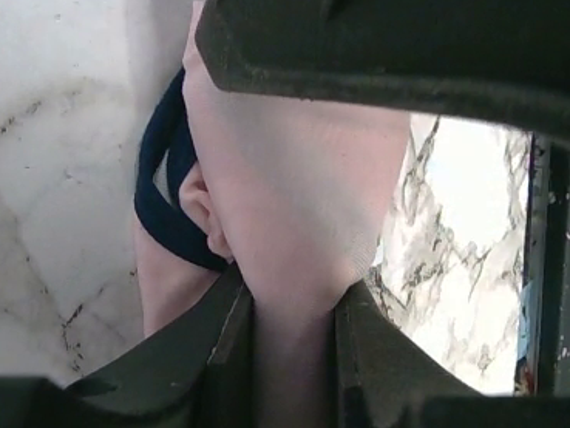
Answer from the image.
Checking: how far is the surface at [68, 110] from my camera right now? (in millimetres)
The camera is separated from the surface at [68, 110] by 126mm.

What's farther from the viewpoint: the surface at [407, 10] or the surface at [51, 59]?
Comparing how far the surface at [407, 10] and the surface at [51, 59] are from the camera, the farther is the surface at [51, 59].

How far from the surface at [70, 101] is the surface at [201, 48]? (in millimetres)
The real-world distance between the surface at [201, 48] and the surface at [70, 101] is approximately 36mm.

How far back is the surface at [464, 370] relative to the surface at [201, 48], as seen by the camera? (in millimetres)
Measured from the camera, the surface at [464, 370] sits behind the surface at [201, 48] by 106mm.

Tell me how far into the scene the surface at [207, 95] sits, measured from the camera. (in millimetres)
The camera is separated from the surface at [207, 95] by 117mm.

